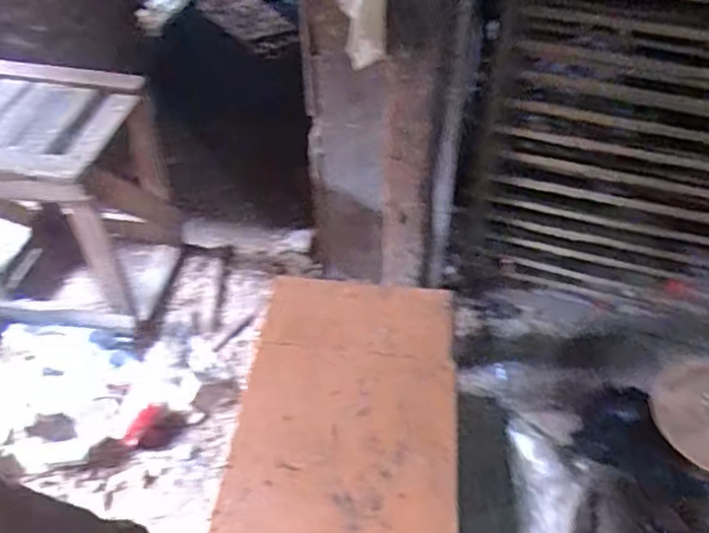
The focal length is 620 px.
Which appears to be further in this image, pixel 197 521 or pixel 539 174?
pixel 539 174

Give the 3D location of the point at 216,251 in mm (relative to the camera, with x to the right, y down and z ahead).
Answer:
(-423, -47, 1908)

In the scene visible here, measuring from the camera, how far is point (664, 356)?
175.8cm

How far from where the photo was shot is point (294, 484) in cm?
105.3

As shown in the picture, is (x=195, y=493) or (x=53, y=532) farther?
(x=195, y=493)

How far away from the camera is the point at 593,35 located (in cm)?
136.3

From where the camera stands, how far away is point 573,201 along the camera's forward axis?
5.398ft

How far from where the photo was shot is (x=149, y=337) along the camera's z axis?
1678mm

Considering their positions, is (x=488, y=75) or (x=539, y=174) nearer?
(x=488, y=75)

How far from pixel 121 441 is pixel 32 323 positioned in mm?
412

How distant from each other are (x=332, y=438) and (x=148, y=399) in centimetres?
66.8

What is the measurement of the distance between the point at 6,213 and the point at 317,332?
1.090 metres

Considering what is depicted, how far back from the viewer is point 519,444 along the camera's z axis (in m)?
1.526

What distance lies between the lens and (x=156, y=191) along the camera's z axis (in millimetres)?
1586

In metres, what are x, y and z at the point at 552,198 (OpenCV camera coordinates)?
(0.528, -0.182, 1.646)

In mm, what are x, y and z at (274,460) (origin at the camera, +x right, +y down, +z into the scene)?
(-136, 329, 1075)

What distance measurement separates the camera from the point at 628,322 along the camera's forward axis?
69.52 inches

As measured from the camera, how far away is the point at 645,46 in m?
1.364

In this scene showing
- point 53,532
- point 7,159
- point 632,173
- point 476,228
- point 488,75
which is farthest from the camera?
point 476,228

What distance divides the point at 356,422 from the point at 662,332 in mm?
1059

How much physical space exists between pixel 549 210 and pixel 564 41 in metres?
0.466

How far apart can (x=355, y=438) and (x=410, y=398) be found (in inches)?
4.74

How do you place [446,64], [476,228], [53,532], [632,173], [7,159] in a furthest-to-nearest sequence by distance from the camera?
[476,228]
[632,173]
[7,159]
[446,64]
[53,532]
